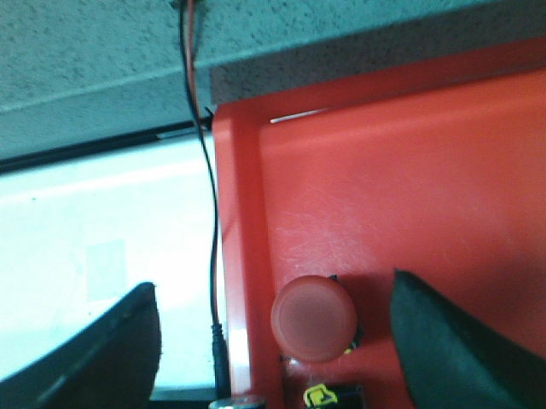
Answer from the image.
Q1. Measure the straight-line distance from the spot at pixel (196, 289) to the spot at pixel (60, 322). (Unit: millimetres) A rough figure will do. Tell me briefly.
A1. Best guess: 105 millimetres.

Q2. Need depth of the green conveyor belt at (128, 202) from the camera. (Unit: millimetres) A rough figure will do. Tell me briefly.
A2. I don't see any green conveyor belt in this image.

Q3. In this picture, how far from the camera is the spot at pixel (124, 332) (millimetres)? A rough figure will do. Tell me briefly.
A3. The spot at pixel (124, 332) sits about 89 millimetres away.

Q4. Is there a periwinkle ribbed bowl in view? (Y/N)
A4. N.

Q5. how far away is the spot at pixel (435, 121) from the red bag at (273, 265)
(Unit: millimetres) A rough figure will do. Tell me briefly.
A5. I can't tell, because I don't see any red bag.

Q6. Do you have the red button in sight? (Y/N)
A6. Y.

